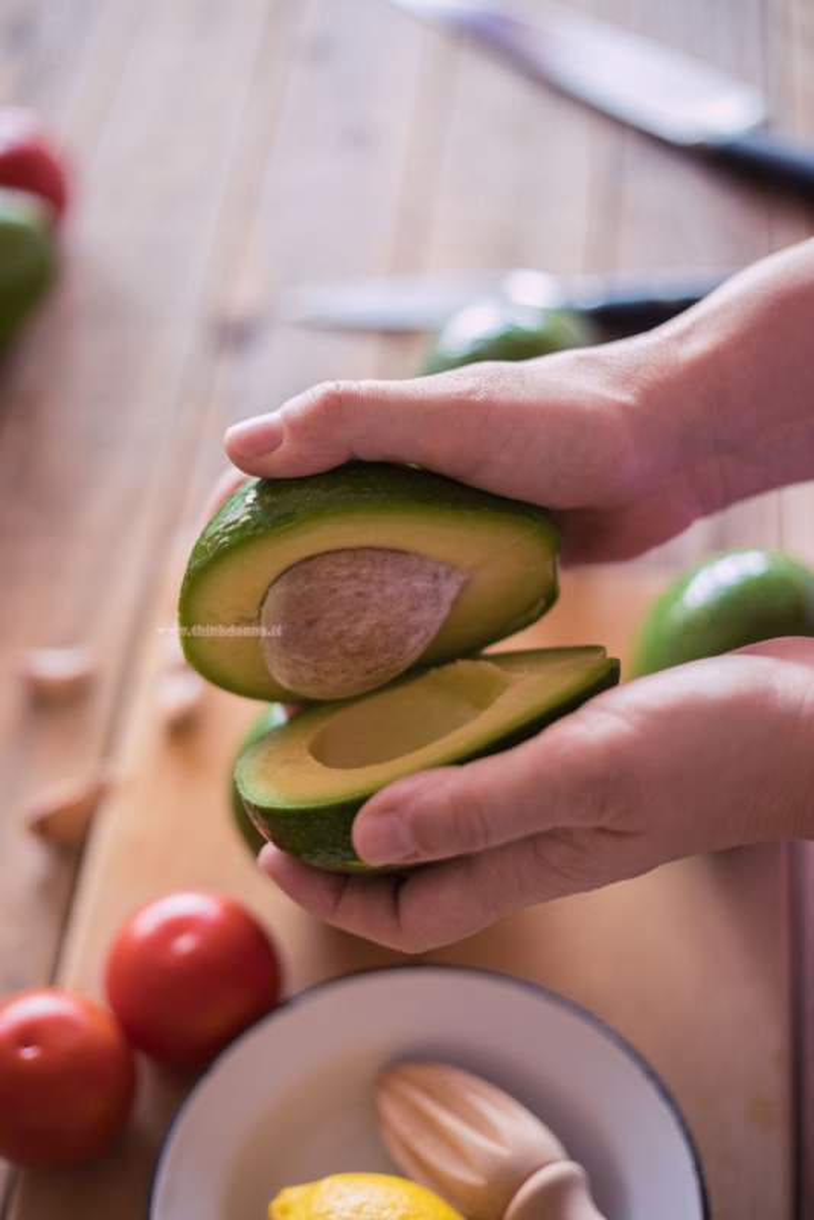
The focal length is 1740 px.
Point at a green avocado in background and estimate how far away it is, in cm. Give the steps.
Position in the image: (505, 334)
Edge pixels: (432, 343), (589, 324)
Span in pixels = sqrt((589 - 432)^2 + (343 - 324)^2) = 158 px
Physical span: about 6.2 cm
Distance = focal length * physical span / span in pixels = 1740 * 6.2 / 158 = 68.3 cm
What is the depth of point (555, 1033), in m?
0.55
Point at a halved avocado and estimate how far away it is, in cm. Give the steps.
Position in the image: (403, 741)
Edge pixels: (247, 809), (604, 650)
Span in pixels = sqrt((604 - 247)^2 + (809 - 650)^2) = 391 px
Physical span: about 11.5 cm
Distance = focal length * physical span / span in pixels = 1740 * 11.5 / 391 = 51.2 cm
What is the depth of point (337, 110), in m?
0.92
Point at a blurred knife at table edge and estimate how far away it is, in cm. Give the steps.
Position in the image: (514, 285)
Edge pixels: (276, 304), (733, 272)
Span in pixels = sqrt((733 - 276)^2 + (304 - 272)^2) = 458 px
Physical span: about 21.3 cm
Distance = focal length * physical span / span in pixels = 1740 * 21.3 / 458 = 80.9 cm
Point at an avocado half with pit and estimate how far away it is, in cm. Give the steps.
Position in the image: (375, 638)
Edge pixels: (229, 690), (555, 561)
Span in pixels = sqrt((555 - 229)^2 + (690 - 561)^2) = 351 px
Physical span: about 10.3 cm
Distance = focal length * physical span / span in pixels = 1740 * 10.3 / 351 = 51.1 cm
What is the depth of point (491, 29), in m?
0.94
